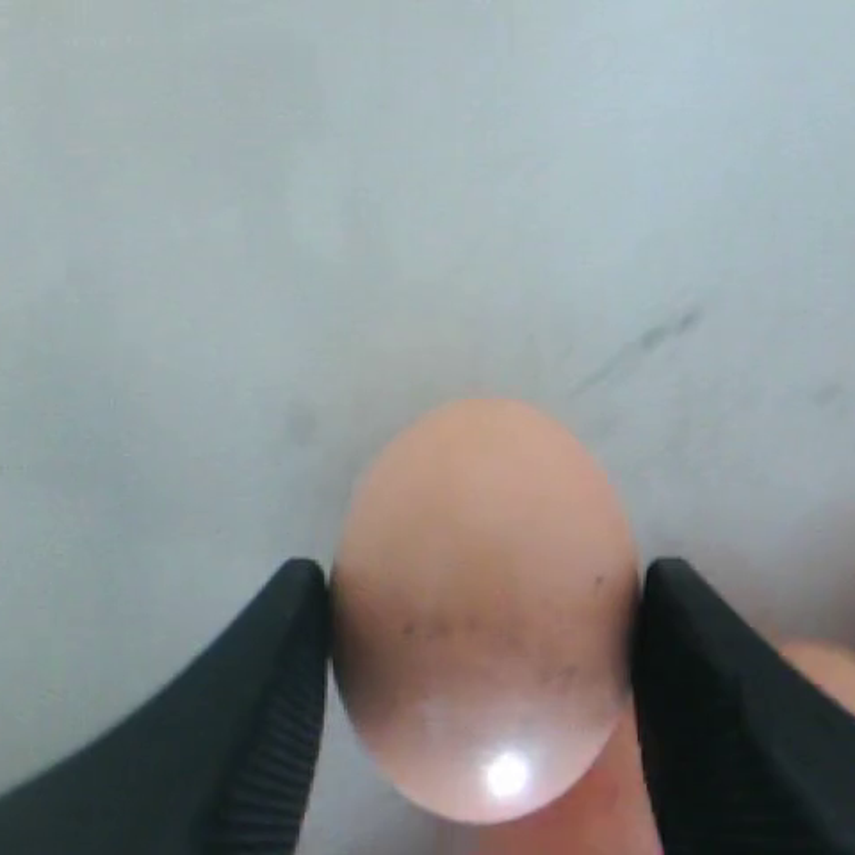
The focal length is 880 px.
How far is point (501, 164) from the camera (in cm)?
13.8
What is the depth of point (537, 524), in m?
0.104
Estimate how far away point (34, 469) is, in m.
0.131
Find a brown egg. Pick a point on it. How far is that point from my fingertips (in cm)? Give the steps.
Where the fingertips would meet: at (486, 626), depth ≈ 12.0 cm
Brown egg: at (487, 579), depth ≈ 10.1 cm
Ahead = object depth - fingertip depth = 10.1 - 12.0 = -1.9 cm
Right of the fingertips ≈ 0.0 cm
Down from the fingertips ≈ -1.1 cm
Distance = √(ahead² + right² + down²) = √((-1.9)² + 0.0² + (-1.1)²) = 2.2 cm
